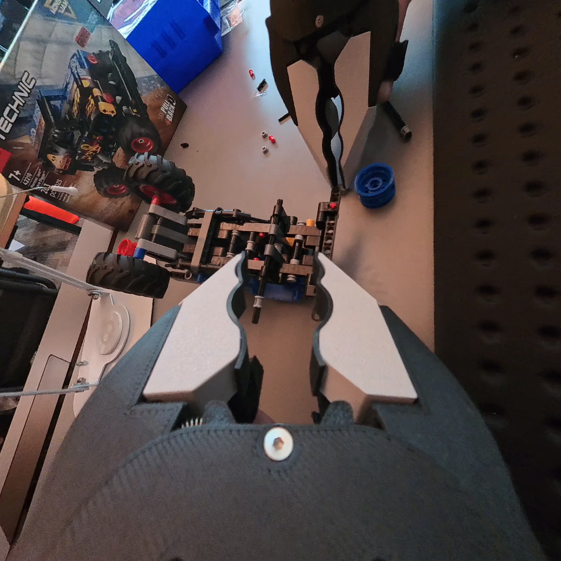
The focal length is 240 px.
camera range to the spot at (424, 454)	5 cm
the spot at (102, 40) range from camera	33 cm
nearest to cam (the spot at (218, 54)|the spot at (388, 245))	the spot at (388, 245)
